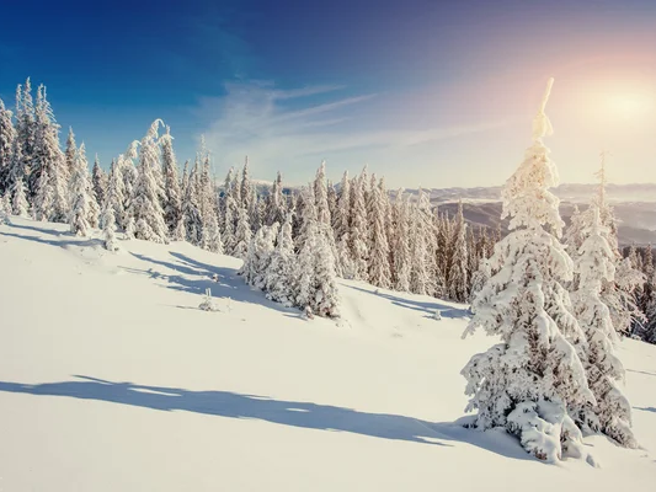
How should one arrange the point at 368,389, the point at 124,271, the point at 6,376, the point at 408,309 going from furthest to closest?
the point at 408,309
the point at 124,271
the point at 368,389
the point at 6,376

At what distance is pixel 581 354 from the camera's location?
1226 centimetres

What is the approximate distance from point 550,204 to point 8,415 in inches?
521

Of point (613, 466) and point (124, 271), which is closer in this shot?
point (613, 466)

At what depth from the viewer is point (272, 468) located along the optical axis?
6509mm

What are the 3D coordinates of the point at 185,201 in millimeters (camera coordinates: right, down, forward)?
(-23317, -7321, 63507)

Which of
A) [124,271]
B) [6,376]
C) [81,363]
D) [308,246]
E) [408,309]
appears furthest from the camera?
[408,309]

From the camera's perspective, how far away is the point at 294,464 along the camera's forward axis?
6766 mm

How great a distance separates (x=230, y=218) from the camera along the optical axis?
71459 mm

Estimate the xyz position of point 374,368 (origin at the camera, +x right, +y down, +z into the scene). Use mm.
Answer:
(2097, 5484, 17250)

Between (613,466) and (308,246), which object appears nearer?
(613,466)

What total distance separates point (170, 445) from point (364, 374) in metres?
10.1

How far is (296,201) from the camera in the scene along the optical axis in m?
67.1

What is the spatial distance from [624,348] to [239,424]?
37.2 metres

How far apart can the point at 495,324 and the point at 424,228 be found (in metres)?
54.1

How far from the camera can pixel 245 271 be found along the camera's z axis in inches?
1107

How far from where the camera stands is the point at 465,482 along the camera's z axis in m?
7.21

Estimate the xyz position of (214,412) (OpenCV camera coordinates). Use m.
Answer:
(-2.55, 3.77, 8.76)

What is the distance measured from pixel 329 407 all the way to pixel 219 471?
492 centimetres

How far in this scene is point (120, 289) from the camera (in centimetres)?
1951

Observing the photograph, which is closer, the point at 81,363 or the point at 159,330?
the point at 81,363

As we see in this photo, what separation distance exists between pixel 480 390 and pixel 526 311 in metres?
2.51

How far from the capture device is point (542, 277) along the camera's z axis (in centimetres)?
1043
